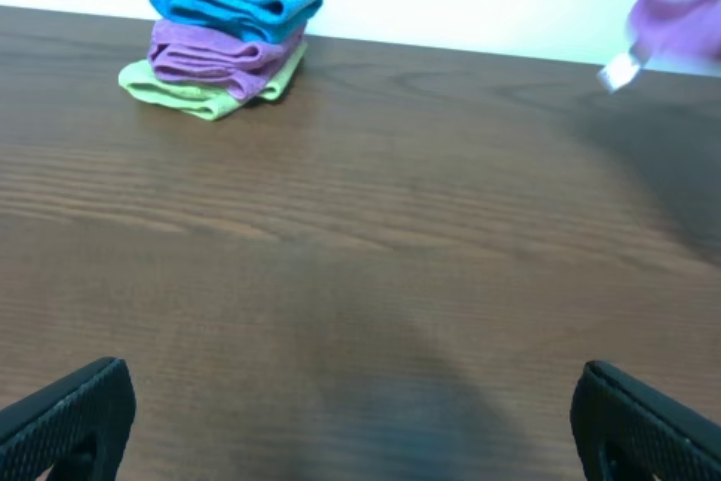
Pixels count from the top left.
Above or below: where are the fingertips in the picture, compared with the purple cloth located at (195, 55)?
Below.

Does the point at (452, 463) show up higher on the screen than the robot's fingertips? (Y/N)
N.

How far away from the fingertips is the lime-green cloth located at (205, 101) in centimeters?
37.3 cm.

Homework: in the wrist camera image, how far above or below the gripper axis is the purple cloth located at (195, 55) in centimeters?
Up 1.4 cm.

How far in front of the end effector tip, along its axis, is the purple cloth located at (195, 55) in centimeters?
35.7 cm.

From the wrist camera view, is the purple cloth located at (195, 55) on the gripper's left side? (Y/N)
Y.

